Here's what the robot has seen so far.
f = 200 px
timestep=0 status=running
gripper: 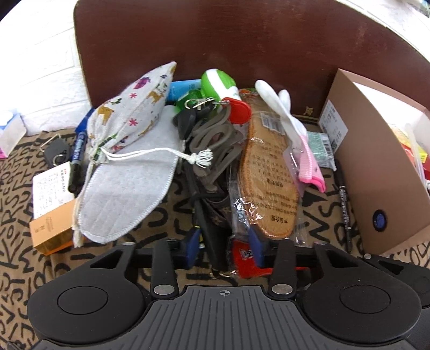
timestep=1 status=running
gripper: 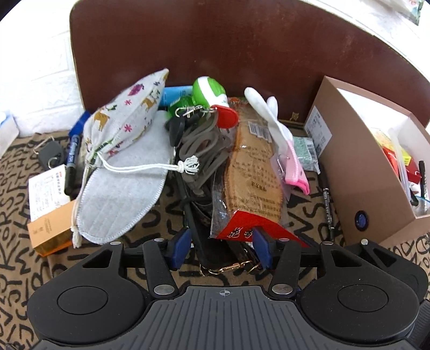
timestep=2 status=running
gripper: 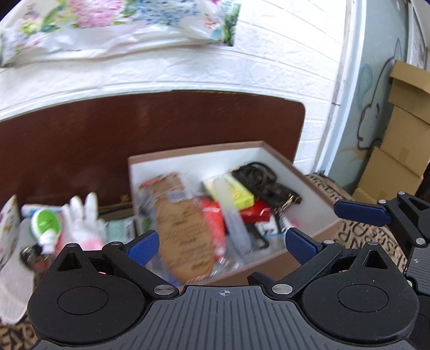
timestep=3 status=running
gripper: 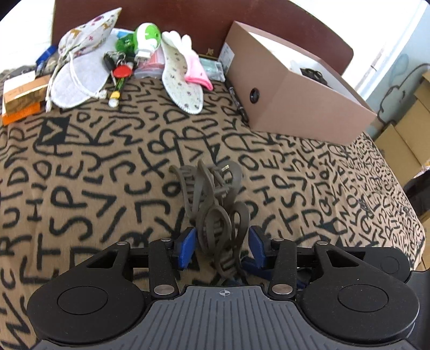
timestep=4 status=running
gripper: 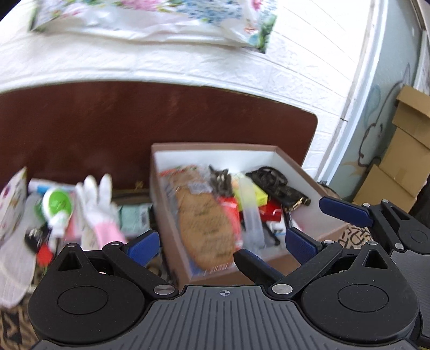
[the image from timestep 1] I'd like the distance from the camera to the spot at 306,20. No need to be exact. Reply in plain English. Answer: Somewhere near 21 centimetres.
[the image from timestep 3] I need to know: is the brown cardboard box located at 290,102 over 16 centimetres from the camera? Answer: yes
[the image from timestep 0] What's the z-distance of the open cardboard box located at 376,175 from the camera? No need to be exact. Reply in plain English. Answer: Estimated at 17 centimetres.
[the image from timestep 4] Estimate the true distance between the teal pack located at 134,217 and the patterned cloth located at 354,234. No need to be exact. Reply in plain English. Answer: I'd say 55 centimetres.
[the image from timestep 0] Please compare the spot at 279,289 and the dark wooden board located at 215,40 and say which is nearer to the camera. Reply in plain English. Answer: The spot at 279,289, by the look of it.
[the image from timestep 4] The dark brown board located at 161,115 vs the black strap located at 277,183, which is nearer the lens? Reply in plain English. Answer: I'd say the dark brown board.
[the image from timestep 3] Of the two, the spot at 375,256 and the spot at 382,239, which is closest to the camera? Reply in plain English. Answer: I'd say the spot at 375,256.
